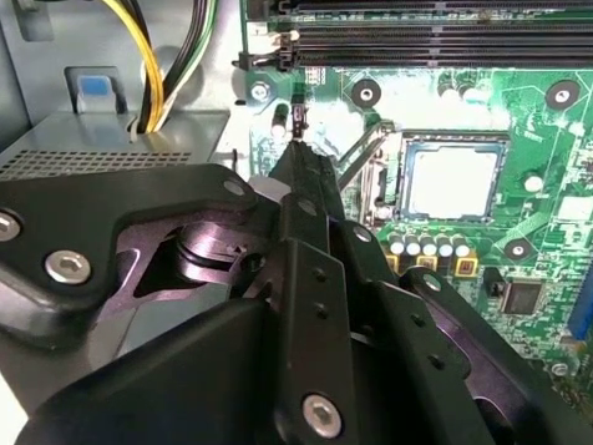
Estimate how far from the lens the thin metal socket lever at (359, 163) is. No need to be exact.

22cm.

depth from camera for the point at (568, 249)
No need to be exact.

24cm.

Estimate, in the real 3D scene, the distance from the point at (568, 249) to the thin metal socket lever at (359, 163). No need to be exact.

11cm.

Let me know the depth of the point at (196, 56). No need to be exact.

19cm.

From the camera's viewpoint, is the point at (218, 90) closer in than the point at (238, 288)?

Nope.

